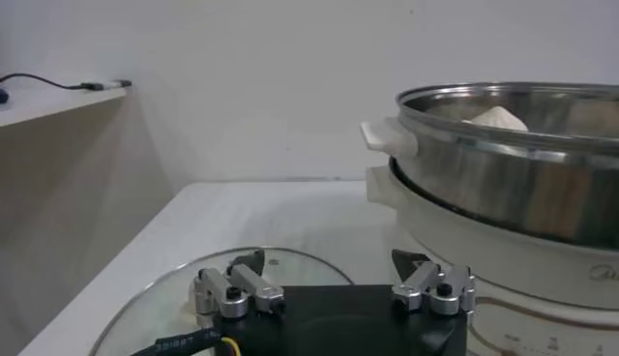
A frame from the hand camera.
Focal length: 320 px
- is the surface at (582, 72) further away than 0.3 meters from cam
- Yep.
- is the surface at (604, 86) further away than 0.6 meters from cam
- Nope.
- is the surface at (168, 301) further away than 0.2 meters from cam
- Yep.
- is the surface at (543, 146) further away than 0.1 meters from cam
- Yep.
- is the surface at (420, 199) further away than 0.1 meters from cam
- Yep.
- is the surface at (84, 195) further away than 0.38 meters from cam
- Yep.
